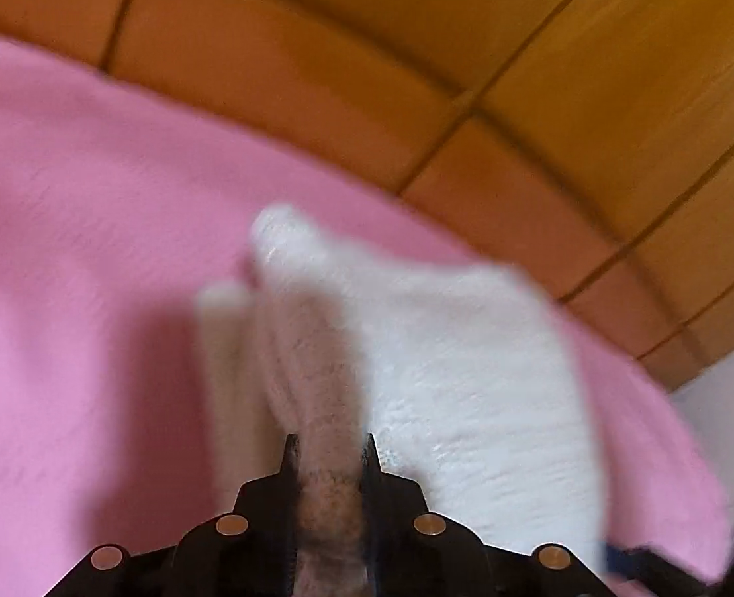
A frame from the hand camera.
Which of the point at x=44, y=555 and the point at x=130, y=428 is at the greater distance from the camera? The point at x=130, y=428.
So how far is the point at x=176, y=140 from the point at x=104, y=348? Close to 9 inches.
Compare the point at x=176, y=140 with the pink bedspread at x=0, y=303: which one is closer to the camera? The pink bedspread at x=0, y=303, by the look of it.
